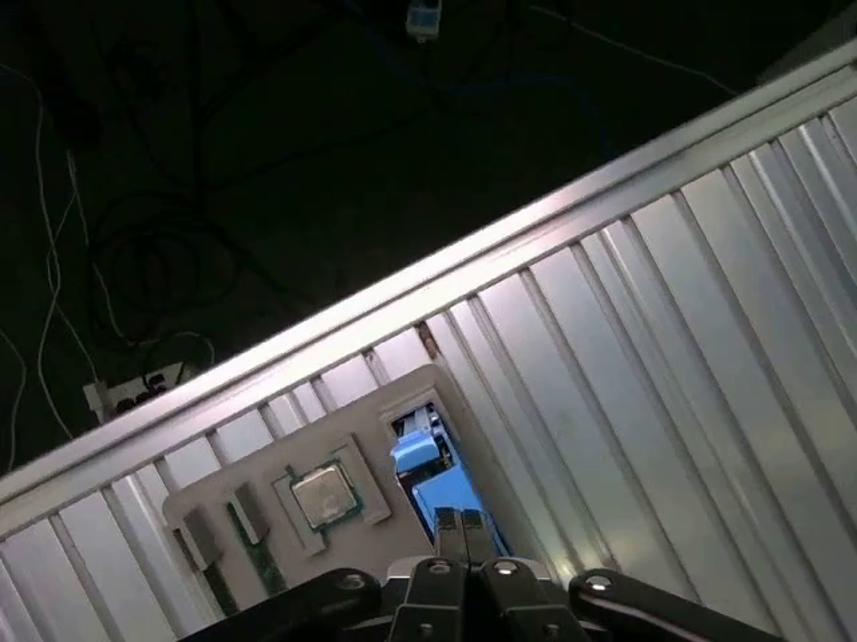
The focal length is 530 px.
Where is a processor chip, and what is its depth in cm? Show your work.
Pixel: (326, 498)
Opposite edges: (312, 472), (337, 519)
Span in the image = √((337 - 312)² + (519 - 472)²) = 53 px
True span ≈ 3.4 cm
Depth = focal length × true span / span in the image = 530 × 3.4 / 53 = 34.0 cm
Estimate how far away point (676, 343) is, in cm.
36.2
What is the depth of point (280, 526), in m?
0.341
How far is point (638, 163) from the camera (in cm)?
36.0
